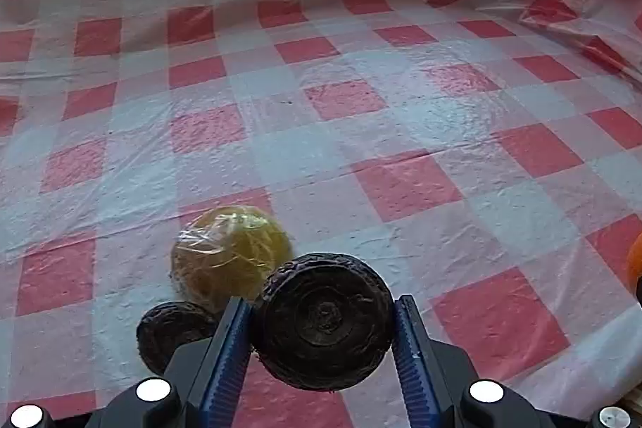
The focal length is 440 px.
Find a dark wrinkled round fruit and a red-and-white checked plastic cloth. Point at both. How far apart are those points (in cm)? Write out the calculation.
Dark wrinkled round fruit: pixel (323, 308), depth ≈ 11.7 cm
Red-and-white checked plastic cloth: pixel (445, 86), depth ≈ 36.5 cm
Offset in the image plane ≈ 17.0 cm
Depth offset = 36.5 − 11.7 = 24.8 cm
Distance = √(offset in the image plane² + depth offset²) = √(17.0² + 24.8²) = 30.1 cm
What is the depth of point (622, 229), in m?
0.235
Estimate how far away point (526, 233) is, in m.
0.238
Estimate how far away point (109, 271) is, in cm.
22.8
